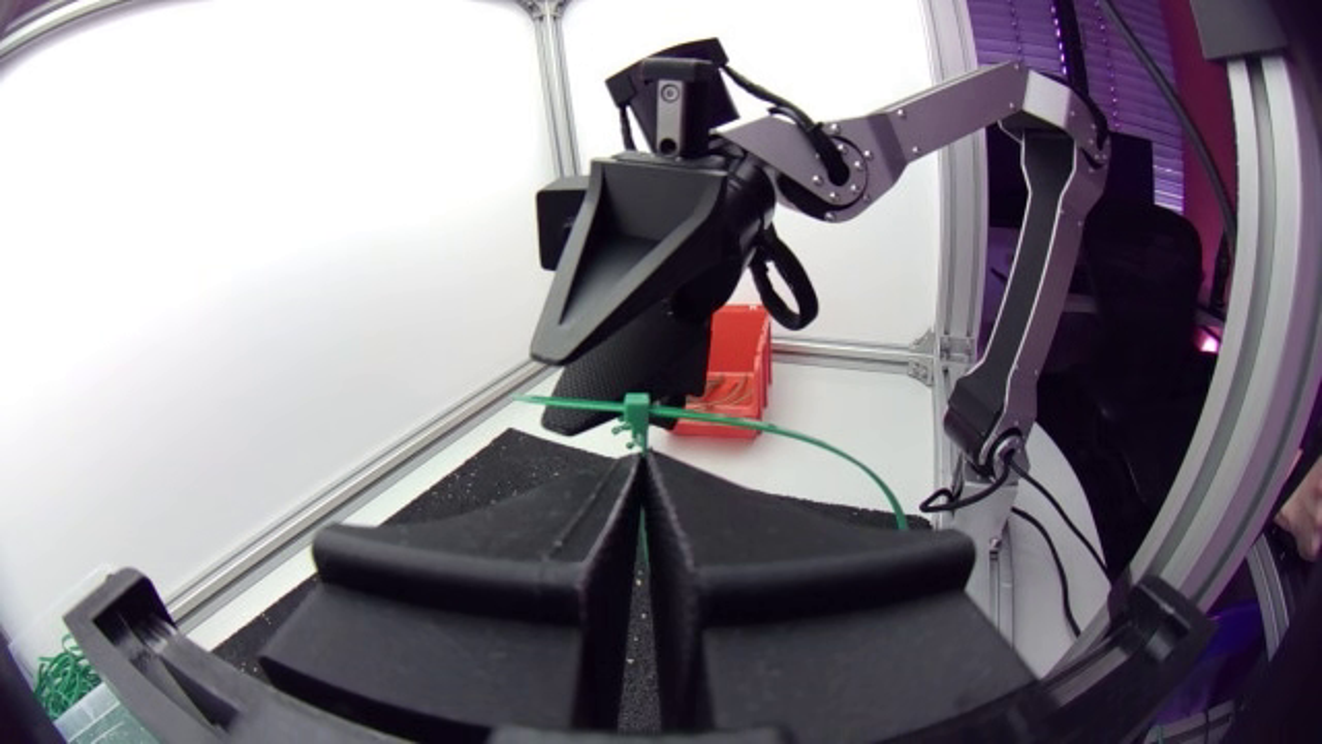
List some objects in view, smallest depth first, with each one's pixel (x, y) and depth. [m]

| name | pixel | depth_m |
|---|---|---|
| black foam mat | [515, 463] | 0.600 |
| red plastic bin | [738, 368] | 0.772 |

